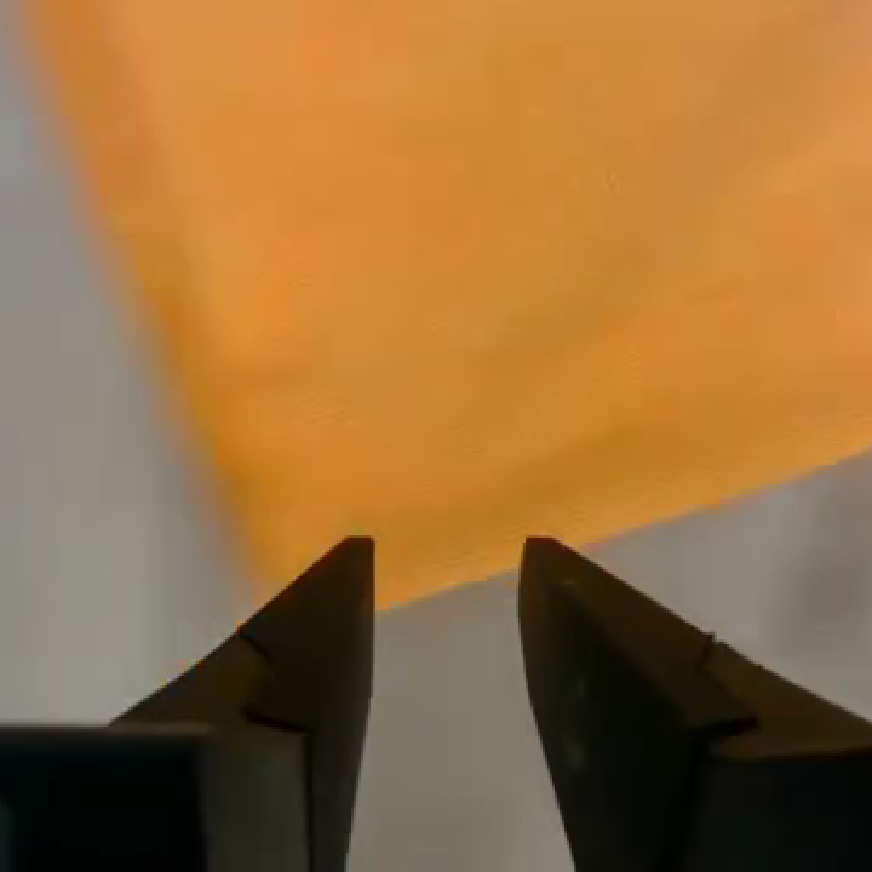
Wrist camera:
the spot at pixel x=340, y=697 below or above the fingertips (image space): Below.
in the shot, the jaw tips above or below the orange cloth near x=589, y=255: Below.
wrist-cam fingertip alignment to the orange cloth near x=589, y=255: Right 3.4 cm, up 3.7 cm.
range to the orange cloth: 16.2 cm.
